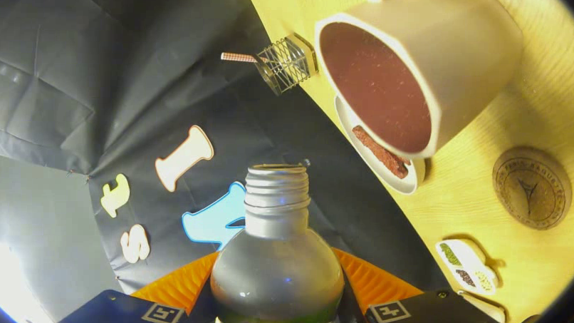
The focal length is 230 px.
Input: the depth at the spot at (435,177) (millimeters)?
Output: 236mm
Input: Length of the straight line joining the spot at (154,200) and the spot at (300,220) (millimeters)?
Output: 915mm
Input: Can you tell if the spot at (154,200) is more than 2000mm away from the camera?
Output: Nope
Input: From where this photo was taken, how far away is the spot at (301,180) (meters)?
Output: 0.099m
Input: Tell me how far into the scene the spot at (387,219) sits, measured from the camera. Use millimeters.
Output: 539mm
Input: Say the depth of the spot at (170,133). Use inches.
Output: 34.4in
